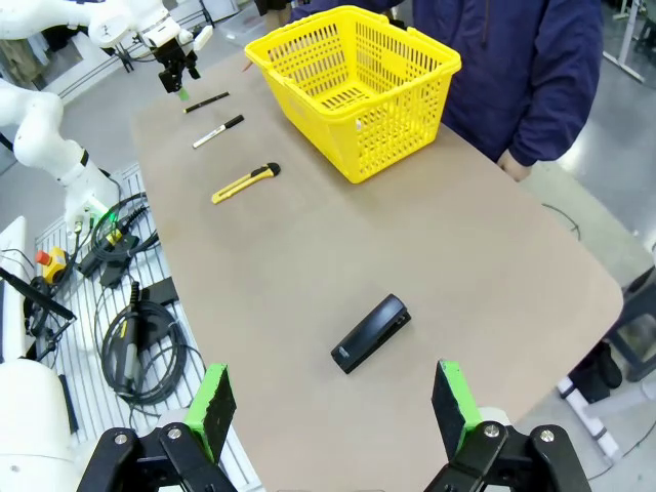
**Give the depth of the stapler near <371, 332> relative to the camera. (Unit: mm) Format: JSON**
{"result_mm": 458}

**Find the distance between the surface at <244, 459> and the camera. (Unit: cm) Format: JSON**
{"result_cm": 57.8}

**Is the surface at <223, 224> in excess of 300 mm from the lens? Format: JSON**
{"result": true}

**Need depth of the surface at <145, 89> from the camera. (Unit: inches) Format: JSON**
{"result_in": 114.6}

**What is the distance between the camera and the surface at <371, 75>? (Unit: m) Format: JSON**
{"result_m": 0.740}

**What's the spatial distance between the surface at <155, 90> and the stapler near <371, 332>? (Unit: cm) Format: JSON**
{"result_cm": 327.0}

